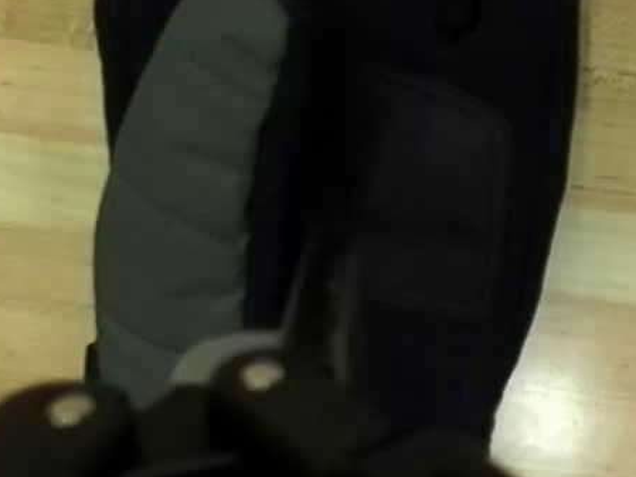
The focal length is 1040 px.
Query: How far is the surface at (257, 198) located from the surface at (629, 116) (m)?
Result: 0.103 meters
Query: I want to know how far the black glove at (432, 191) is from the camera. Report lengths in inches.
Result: 9.7 inches
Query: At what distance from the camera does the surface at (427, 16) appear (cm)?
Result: 24.0 centimeters
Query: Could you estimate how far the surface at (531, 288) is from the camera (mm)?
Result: 254 millimeters
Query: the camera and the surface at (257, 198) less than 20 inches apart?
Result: yes
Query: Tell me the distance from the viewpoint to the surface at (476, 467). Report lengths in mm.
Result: 92 millimeters
